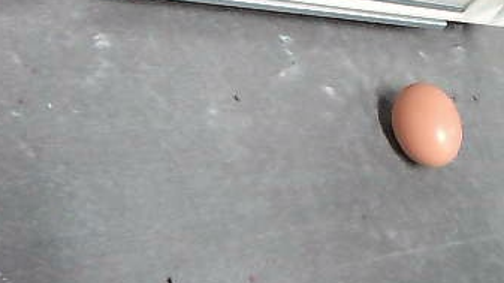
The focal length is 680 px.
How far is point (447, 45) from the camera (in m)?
0.55
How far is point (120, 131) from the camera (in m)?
0.34
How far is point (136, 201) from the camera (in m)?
0.33
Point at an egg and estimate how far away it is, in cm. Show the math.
Position in the image: (426, 122)
Opposite edges: (416, 83), (437, 167)
Size in pixels = √((437 - 416)² + (167 - 83)²) = 87 px
Physical size ≈ 5.8 cm
Depth = focal length · physical size / size in pixels = 680 · 5.8 / 87 = 45.3 cm
